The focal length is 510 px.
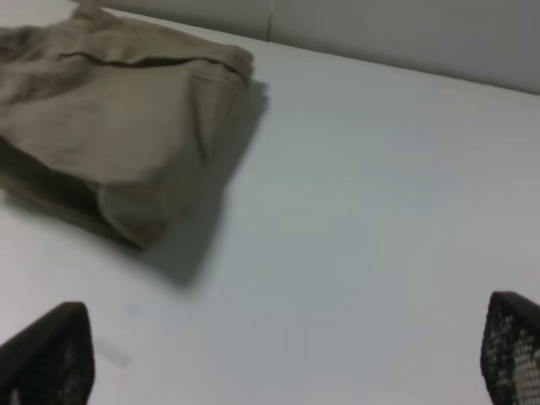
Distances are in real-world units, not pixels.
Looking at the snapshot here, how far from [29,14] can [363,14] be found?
40.3 centimetres

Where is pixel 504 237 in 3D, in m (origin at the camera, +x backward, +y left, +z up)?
(-0.485, -0.217, -0.032)

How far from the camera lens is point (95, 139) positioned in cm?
40.4

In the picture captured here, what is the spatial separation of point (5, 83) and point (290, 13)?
335 mm

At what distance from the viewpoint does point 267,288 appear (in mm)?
421

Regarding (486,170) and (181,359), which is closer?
(181,359)

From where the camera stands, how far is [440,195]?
514 millimetres

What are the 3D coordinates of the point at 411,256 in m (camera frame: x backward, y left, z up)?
(-0.460, -0.124, -0.048)

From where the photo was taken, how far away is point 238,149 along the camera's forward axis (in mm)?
522

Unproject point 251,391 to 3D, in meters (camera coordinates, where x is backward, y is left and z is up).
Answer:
(-0.365, 0.015, -0.133)

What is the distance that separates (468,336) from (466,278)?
57 mm

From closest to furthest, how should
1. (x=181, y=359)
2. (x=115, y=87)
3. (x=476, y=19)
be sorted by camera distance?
(x=181, y=359), (x=115, y=87), (x=476, y=19)

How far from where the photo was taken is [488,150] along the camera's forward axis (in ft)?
1.854

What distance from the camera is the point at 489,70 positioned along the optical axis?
25.41 inches

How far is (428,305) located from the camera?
1.402 ft

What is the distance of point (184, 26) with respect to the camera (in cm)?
66.1

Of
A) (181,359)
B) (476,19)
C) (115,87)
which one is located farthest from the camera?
(476,19)

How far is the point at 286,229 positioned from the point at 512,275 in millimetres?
202

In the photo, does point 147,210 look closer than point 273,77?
Yes

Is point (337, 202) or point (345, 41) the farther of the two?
point (345, 41)

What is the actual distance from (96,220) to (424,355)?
0.932ft

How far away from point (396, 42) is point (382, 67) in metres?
0.033

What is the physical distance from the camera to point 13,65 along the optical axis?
19.70 inches
